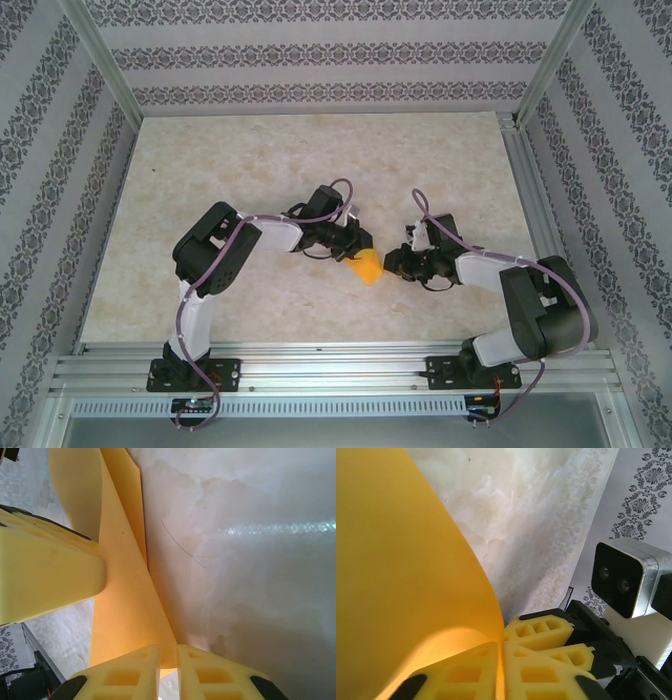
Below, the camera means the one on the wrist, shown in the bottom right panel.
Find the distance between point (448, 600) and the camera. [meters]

0.087

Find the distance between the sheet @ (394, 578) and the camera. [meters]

0.064

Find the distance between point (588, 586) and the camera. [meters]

0.599

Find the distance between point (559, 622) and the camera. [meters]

0.136

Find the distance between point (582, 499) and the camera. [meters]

0.276

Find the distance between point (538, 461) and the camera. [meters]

0.125

